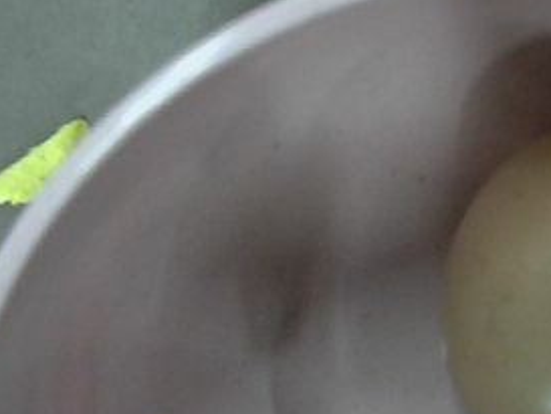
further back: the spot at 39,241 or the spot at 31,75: The spot at 31,75
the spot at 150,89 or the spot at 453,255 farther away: The spot at 453,255
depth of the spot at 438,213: 7 inches
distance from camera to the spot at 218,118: 5 inches
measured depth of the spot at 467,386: 6 inches
